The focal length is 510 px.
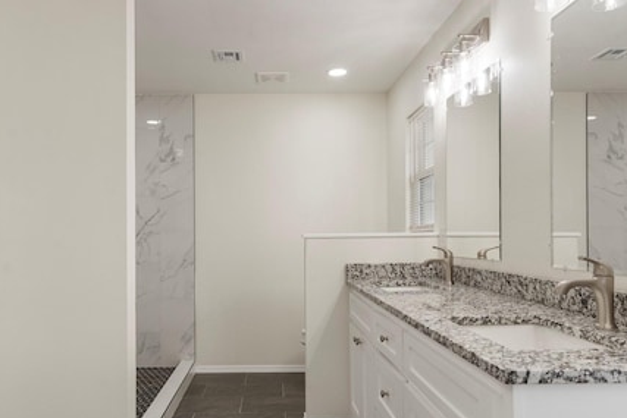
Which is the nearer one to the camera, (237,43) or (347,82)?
(237,43)

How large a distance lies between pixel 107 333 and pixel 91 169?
74 centimetres

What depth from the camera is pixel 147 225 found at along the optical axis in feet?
14.2

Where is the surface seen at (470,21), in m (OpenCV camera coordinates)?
(0.80, -0.97, 2.81)

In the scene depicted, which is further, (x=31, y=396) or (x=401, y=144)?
(x=401, y=144)

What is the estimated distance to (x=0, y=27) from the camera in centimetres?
221

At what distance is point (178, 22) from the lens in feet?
9.79

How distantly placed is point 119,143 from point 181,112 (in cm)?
227

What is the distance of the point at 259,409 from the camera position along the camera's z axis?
329 centimetres

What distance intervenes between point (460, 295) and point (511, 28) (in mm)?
1203

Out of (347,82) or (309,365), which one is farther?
(347,82)

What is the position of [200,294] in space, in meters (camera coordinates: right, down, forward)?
(-0.99, 0.74, 4.32)

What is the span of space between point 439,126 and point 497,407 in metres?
2.41

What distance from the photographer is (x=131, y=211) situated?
2.30 metres

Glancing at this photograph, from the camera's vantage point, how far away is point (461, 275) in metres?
2.87

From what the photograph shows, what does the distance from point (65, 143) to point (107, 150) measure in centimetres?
19

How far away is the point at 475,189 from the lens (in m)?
2.76

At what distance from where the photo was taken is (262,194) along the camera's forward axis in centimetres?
444

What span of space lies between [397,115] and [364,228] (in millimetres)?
992

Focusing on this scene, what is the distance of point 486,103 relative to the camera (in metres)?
2.62

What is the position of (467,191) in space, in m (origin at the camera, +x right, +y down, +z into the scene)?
(0.82, -0.09, 2.86)

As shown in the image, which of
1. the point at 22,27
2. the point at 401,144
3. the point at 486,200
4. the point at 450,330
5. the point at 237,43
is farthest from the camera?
the point at 401,144

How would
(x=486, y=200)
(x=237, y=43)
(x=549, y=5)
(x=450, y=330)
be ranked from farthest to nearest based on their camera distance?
(x=237, y=43), (x=486, y=200), (x=549, y=5), (x=450, y=330)
